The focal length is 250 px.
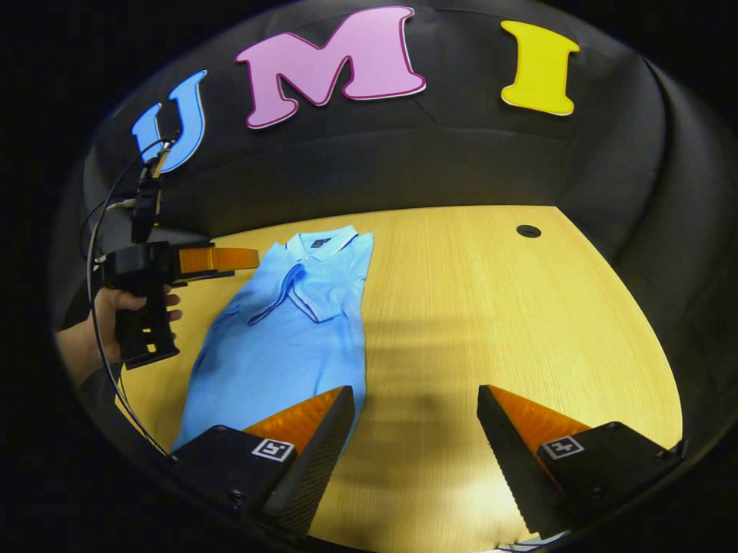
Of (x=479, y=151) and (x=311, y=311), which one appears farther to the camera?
(x=479, y=151)

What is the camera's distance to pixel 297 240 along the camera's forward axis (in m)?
0.583

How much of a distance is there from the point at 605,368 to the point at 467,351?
196 mm

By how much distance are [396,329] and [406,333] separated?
17 millimetres

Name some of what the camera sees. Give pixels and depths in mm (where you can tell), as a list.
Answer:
- shirt (281, 346): 345 mm
- table (503, 323): 290 mm
- cable (94, 326)

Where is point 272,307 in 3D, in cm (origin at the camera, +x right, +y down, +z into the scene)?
(-17.4, 6.0, 41.5)

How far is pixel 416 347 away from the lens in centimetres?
29.9

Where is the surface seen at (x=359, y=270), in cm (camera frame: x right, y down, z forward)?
(-1.8, -1.2, 44.9)

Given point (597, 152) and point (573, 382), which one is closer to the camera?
point (573, 382)

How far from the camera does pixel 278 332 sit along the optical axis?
0.369 metres

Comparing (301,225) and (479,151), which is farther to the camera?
(301,225)

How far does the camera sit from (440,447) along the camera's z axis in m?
0.188

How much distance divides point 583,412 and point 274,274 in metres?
0.578

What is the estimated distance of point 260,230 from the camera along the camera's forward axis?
72.2cm

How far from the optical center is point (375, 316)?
36.0 centimetres

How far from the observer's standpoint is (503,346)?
0.868 feet

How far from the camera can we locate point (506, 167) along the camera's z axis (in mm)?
438

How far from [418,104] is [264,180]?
40.7 cm
